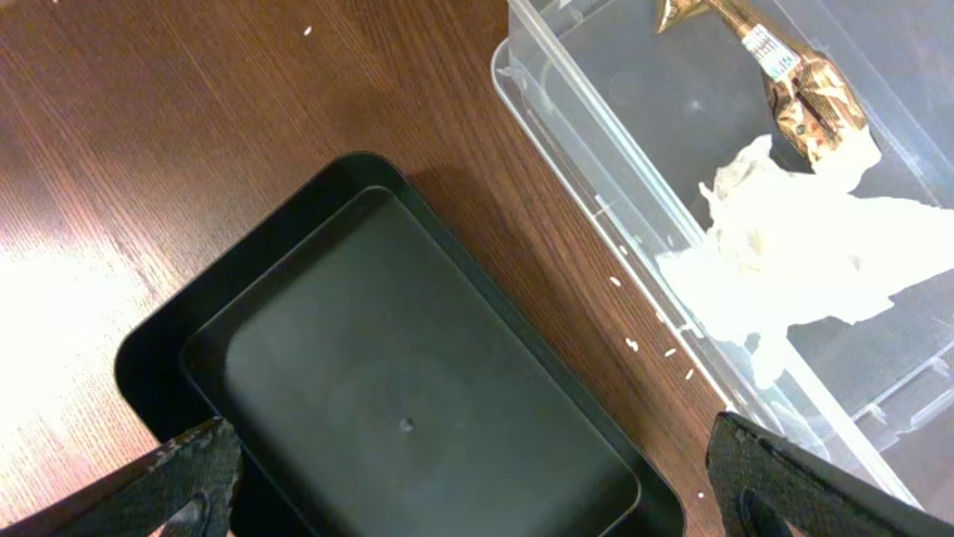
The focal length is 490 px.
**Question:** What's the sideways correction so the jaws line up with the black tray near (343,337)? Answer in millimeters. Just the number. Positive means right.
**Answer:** -82

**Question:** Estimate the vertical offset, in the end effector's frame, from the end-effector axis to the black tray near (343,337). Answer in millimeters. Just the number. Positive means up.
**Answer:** -95

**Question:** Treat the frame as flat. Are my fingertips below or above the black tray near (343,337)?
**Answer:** below

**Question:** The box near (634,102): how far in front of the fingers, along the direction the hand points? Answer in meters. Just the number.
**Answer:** 0.247

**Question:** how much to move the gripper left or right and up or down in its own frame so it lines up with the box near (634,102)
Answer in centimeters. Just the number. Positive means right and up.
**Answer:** [9.8, 3.4]

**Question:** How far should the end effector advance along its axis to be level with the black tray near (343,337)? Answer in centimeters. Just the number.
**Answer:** 17.6

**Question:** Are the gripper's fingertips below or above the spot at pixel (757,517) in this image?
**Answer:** above

